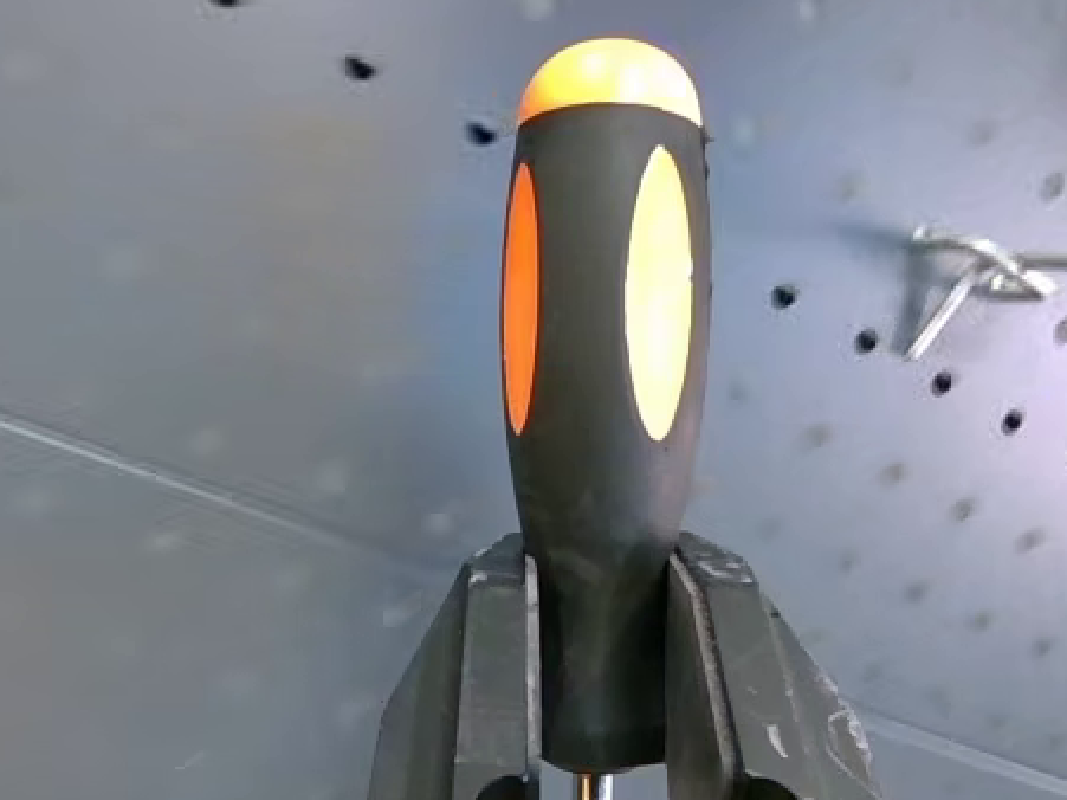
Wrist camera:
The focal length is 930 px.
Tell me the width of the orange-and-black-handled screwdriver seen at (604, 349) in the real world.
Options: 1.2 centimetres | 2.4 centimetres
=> 2.4 centimetres
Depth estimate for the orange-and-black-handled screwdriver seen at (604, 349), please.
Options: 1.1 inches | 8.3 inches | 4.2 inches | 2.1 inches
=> 4.2 inches
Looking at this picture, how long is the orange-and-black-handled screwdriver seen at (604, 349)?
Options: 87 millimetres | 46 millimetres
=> 87 millimetres
